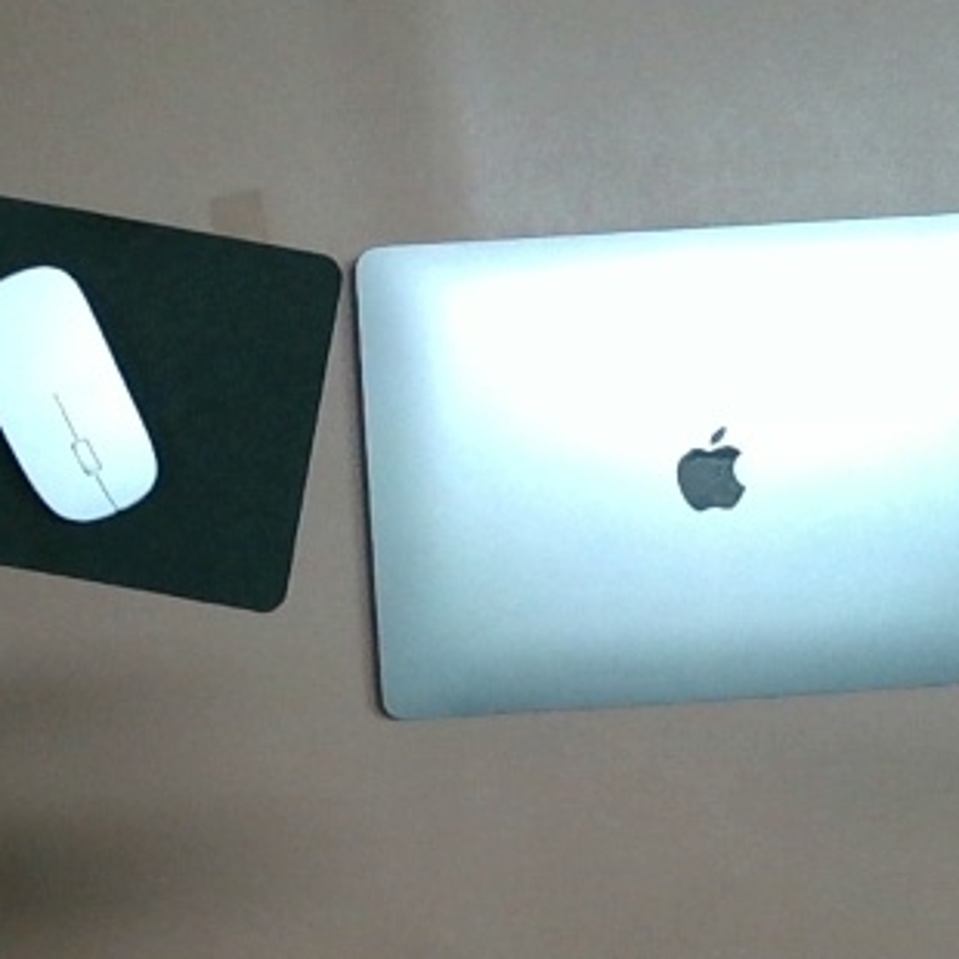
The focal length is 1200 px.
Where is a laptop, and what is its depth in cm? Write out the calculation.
Location: (697, 462)
Endpoints: (695, 228), (722, 698)
Apparent size = √((722 − 695)² + (698 − 228)²) = 471 px
Real size ≈ 21.0 cm
Distance from the camera = focal length × real size ÷ apparent size = 1200 × 21.0 ÷ 471 = 53.5 cm
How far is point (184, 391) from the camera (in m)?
0.533
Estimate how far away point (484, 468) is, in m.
0.535
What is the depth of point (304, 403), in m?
0.535
